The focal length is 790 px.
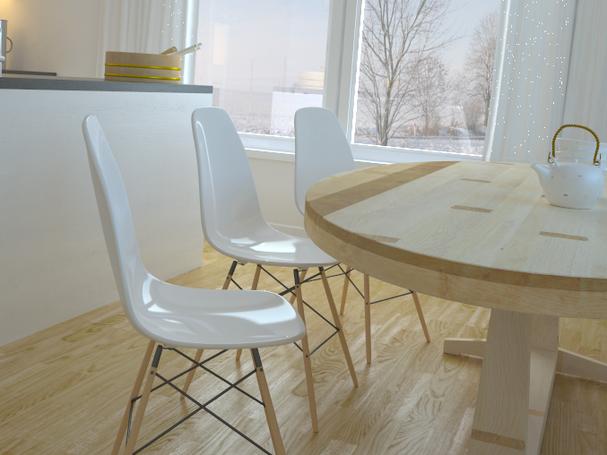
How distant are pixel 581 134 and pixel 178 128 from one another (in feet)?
7.09

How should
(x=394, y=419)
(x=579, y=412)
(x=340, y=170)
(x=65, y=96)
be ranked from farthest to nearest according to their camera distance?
(x=340, y=170)
(x=65, y=96)
(x=579, y=412)
(x=394, y=419)

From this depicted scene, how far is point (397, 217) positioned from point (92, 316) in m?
1.87

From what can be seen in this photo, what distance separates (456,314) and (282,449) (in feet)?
6.93

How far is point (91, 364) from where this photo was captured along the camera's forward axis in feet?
8.88

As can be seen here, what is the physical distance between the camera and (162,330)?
5.55 ft

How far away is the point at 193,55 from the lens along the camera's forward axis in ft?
16.9

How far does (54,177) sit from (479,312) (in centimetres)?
201

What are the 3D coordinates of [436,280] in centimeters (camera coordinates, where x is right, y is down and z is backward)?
(22, 9, -134)

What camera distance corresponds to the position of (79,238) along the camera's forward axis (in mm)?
3133

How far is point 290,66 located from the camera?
504cm

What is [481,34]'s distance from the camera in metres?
4.61

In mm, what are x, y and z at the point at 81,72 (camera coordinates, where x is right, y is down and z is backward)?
(-1583, -1098, -5500)

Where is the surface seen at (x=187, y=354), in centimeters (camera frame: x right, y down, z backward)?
(-42, 45, -288)

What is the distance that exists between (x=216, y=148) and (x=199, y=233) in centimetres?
159

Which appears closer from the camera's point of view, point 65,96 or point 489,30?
point 65,96

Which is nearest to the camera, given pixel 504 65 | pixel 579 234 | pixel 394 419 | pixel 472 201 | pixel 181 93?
pixel 579 234

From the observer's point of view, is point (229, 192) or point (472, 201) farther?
point (229, 192)

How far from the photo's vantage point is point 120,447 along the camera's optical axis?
7.05 feet

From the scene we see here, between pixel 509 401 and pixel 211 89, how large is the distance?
2.64 metres

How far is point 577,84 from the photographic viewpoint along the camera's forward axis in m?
4.32

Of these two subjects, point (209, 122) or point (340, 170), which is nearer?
point (209, 122)

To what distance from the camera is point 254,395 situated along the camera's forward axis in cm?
257
